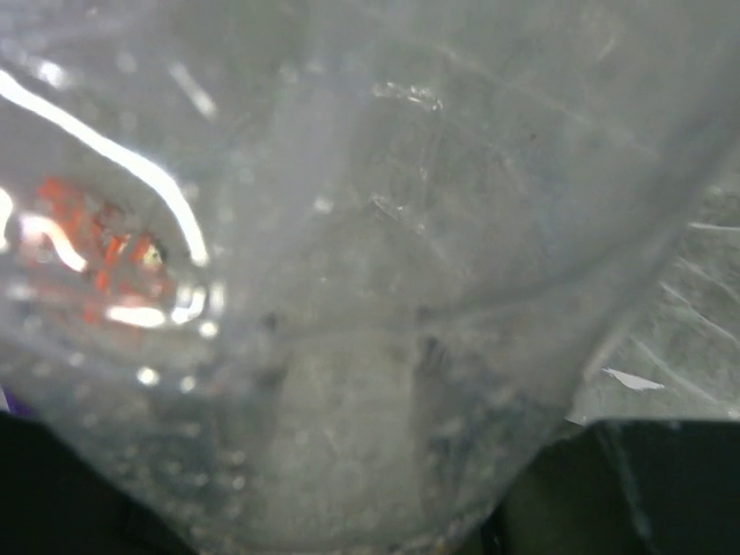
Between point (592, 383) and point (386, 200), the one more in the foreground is point (592, 383).
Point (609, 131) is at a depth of 23.8 cm.
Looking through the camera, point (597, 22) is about 24.4 cm away.
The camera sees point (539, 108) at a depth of 25.6 cm.
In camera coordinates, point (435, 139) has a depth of 29.0 cm.
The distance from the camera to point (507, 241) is 25.7 cm.
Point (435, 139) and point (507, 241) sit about 8.4 cm from each other.
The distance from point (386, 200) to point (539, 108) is 10.3 cm.
